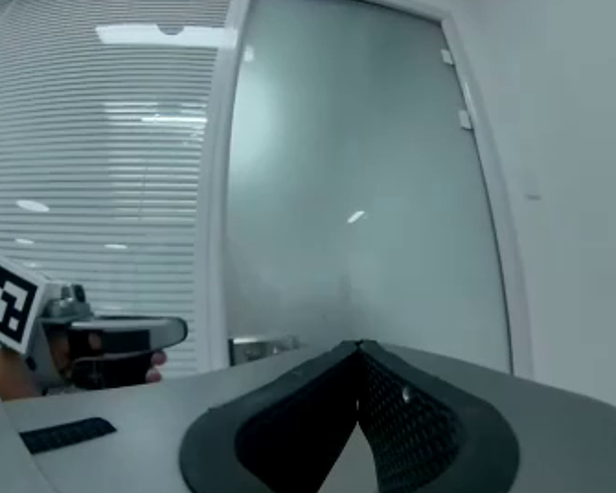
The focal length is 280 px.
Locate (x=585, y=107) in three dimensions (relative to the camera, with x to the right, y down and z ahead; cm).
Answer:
(96.2, -46.0, 60.3)

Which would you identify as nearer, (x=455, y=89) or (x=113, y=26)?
(x=113, y=26)

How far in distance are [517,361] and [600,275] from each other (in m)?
0.404

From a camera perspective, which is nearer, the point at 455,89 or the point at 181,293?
the point at 181,293

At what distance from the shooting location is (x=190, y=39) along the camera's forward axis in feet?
2.360

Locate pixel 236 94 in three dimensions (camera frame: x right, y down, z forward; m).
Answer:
(-0.234, -0.463, 0.778)

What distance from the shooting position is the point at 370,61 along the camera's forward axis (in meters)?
0.891

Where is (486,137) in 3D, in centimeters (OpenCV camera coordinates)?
(67.6, -40.7, 86.7)

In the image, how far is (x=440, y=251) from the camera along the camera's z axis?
81.3 cm

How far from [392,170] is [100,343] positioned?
2.729 ft

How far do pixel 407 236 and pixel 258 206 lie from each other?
1.464 ft

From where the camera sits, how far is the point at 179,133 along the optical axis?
0.676 metres

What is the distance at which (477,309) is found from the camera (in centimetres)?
80.0

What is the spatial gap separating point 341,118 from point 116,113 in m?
0.675

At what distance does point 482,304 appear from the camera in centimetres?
80.5

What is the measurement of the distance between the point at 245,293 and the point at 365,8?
4.109ft

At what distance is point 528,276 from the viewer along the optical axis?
787 millimetres

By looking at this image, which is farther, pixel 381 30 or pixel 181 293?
pixel 381 30

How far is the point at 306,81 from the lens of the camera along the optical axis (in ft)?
2.721

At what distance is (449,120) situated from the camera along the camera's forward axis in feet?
2.966

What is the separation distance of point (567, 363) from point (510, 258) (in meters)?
0.464
